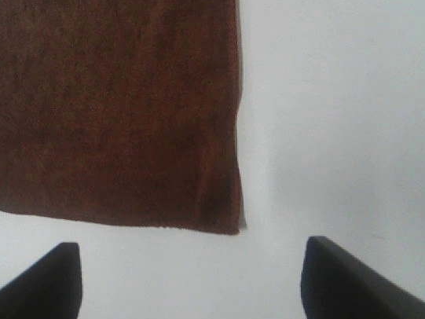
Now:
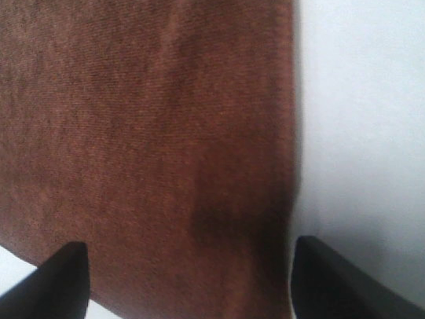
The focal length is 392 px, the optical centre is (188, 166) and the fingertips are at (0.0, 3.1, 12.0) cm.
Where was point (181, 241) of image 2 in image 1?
[166, 151]
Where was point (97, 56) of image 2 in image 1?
[99, 33]
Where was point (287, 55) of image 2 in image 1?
[233, 16]
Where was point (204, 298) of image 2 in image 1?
[183, 185]
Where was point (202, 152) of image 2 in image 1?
[180, 86]
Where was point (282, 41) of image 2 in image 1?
[229, 9]
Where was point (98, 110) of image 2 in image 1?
[99, 72]
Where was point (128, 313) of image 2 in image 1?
[122, 221]
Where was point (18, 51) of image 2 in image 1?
[25, 38]
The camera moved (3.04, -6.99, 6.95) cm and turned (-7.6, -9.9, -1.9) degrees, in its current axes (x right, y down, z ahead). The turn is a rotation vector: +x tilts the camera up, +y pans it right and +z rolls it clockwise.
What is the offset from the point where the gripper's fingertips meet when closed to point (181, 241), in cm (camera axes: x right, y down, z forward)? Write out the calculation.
Match in image 1: (166, 151)
Lens distortion: small
Corrected for the turn = (166, 151) rotated by (7.6, 9.9, 1.9) degrees = (236, 98)
Shift in y = 98 - 241 = -143 px
Pixels from centre = 98 - 166 = -68 px
Depth = (focal length × move down - pixels from centre × move ahead) / shift = (392 × (-6.99) - (-68) × 6.95) / (-143) = (-2740.08 - (-472.6)) / (-143) = -2267.48 / (-143) = 15.9 cm
Right of the camera = (x - centre x) × depth / focal length = (181 - 188) × 15.9 / 392 = -0.3 cm
Down from the camera = (y - centre y) × depth / focal length = (241 - 166) × 15.9 / 392 = 3.0 cm
From the fingertips = (right, down, depth) - fingertips = (-0.3, 3.0, 15.9) - (0.0, 3.1, 12.0) = (-0.3, -0.1, 3.9) cm
If I closed now, would that point be between the fingertips? no
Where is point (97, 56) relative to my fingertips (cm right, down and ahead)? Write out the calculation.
Match in image 1: (99, 33)
Lens distortion: small
Corrected for the turn = (99, 33) rotated by (7.6, 9.9, 1.9) degrees = (171, -26)
Shift in y = -26 - 56 = -82 px
Pixels from centre = -26 - 166 = -192 px
Depth = (focal length × move down - pixels from centre × move ahead) / shift = (392 × (-6.99) - (-192) × 6.95) / (-82) = (-2740.08 - (-1334.4)) / (-82) = -1405.68 / (-82) = 17.1 cm
Right of the camera = (x - centre x) × depth / focal length = (97 - 188) × 17.1 / 392 = -4.0 cm
Down from the camera = (y - centre y) × depth / focal length = (56 - 166) × 17.1 / 392 = -4.8 cm
From the fingertips = (right, down, depth) - fingertips = (-4.0, -4.8, 17.1) - (0.0, 3.1, 12.0) = (-4.0, -7.9, 5.1) cm
If I closed now, would that point be between the fingertips? no
